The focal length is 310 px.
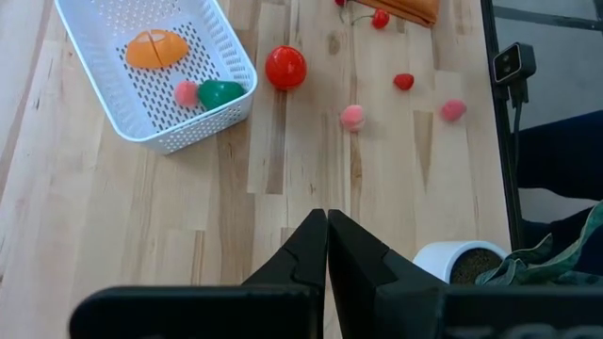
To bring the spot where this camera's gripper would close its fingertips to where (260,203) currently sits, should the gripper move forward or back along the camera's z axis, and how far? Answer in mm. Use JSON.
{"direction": "forward", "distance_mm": 268}

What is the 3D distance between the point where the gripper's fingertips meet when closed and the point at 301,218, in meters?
0.275

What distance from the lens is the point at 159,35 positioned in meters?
0.371

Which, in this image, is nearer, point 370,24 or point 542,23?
point 370,24

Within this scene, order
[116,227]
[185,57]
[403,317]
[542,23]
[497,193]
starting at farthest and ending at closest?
[542,23], [497,193], [185,57], [116,227], [403,317]

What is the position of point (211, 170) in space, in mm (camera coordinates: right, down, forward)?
(-114, -2, 376)

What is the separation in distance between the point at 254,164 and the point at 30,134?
26.2 centimetres

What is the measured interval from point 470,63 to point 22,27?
0.620 m

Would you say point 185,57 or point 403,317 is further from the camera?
point 185,57

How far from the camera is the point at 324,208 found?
38.9cm

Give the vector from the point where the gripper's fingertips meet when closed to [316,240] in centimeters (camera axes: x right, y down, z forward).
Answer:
(-0.7, -0.1, -3.1)

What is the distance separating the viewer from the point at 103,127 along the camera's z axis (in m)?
0.368

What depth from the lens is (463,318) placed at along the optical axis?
0.117ft

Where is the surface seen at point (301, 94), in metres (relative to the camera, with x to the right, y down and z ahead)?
(-0.002, -0.106, 0.418)

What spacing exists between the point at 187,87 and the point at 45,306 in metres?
0.281

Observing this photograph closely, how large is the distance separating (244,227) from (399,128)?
25.0 centimetres

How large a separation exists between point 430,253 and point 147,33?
43.4 cm

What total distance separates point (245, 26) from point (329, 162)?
8.88 inches

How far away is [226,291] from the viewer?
3.5cm

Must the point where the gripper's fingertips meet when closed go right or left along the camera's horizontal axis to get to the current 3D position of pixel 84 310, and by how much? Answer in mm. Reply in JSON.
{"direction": "left", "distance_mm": 35}

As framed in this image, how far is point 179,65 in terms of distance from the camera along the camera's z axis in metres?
0.399

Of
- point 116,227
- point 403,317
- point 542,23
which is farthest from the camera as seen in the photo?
point 542,23

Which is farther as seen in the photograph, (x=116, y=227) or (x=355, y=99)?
(x=355, y=99)

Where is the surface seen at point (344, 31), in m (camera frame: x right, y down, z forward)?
(0.061, -0.209, 0.452)

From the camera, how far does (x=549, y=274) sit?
0.855 ft

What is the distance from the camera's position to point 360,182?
404 millimetres

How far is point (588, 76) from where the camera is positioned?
1.589 metres
